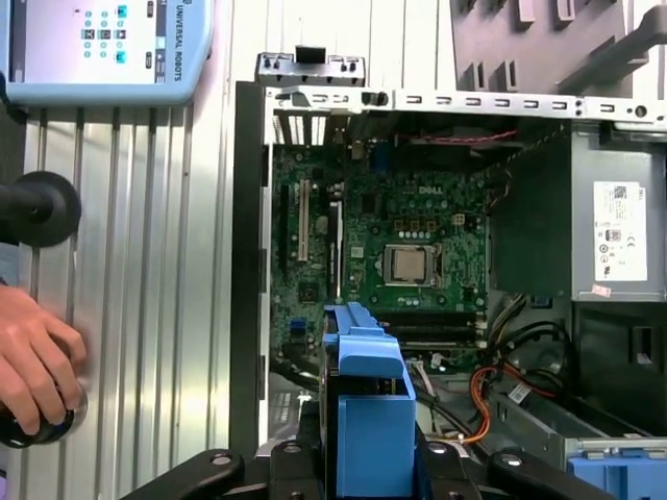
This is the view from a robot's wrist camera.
(1) Estimate depth: the carrier near column 370, row 411.
A: 4.3 inches
B: 2.4 inches
Solution: A
(2) Tell me how far it is between the point at column 643, row 426 and the pendant near column 105, row 43.
A: 25.2 inches
B: 3.0 inches
C: 12.3 inches
D: 6.1 inches
Solution: A
(3) Work out which of the point at column 643, row 426 and the point at column 59, row 257 is closer to the camera.
A: the point at column 643, row 426
B: the point at column 59, row 257
Solution: A
(4) which is nearer, the point at column 510, row 20 or the point at column 634, row 372
A: the point at column 510, row 20
B: the point at column 634, row 372
Solution: B
(5) what is distance between the motherboard near column 401, row 261 and the carrier near column 370, row 411
A: 13.6 inches
B: 9.4 inches
Solution: A
(6) How far is the motherboard near column 401, row 261 from me, looking through this camera?
A: 118.7 inches
B: 62.8 inches
C: 33.2 inches
D: 17.6 inches
Solution: D
(7) the depth at the pendant near column 105, row 43?
A: 17.0 inches
B: 9.8 inches
Solution: A
